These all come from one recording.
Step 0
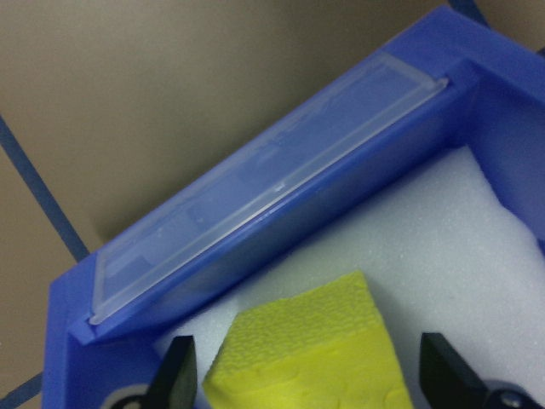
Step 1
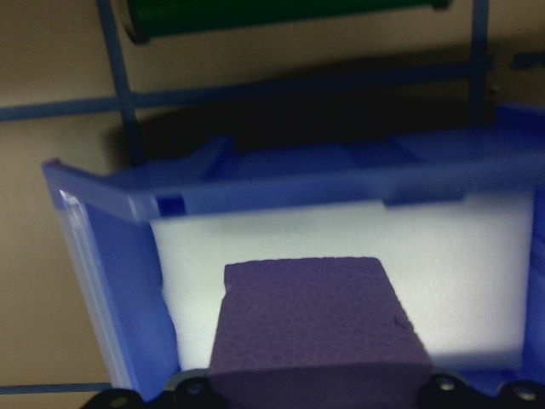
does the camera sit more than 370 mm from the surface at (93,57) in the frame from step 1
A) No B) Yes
A
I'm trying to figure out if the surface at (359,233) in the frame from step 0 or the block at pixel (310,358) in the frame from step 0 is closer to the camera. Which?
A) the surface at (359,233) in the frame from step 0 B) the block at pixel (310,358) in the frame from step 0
B
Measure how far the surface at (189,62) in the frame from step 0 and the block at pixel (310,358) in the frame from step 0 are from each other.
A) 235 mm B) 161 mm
B
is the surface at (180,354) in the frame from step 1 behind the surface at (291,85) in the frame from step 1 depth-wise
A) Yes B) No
A
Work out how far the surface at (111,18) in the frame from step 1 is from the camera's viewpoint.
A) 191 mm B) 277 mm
B
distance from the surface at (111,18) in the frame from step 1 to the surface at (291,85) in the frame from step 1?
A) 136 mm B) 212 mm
A
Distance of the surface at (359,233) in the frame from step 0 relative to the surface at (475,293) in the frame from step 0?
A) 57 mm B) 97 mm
A
